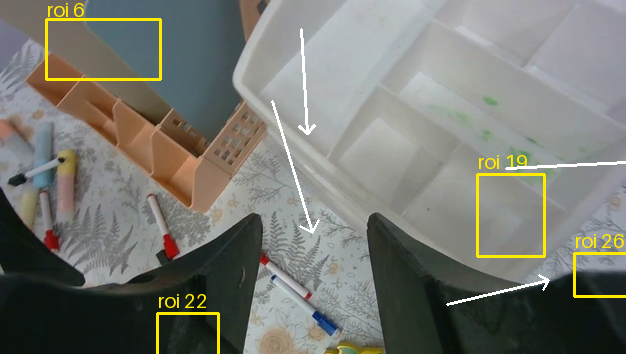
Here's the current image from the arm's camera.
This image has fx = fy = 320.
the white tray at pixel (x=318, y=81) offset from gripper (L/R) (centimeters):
right: 0.3
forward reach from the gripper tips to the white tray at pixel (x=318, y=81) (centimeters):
14.4
